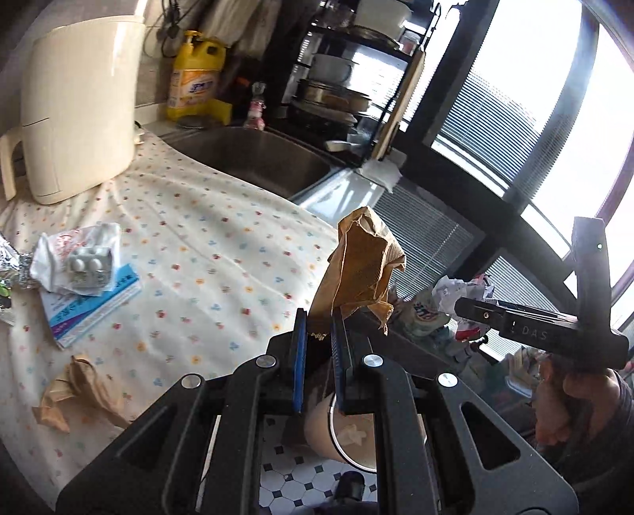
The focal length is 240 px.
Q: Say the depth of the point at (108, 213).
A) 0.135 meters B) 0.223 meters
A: B
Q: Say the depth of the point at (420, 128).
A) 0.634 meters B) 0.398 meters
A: A
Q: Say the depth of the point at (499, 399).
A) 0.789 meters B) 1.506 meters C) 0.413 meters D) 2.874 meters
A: A
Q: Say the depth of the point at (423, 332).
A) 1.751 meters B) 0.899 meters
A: B
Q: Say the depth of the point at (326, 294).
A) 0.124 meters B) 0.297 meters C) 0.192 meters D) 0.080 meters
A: A
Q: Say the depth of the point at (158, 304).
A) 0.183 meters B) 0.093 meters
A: A
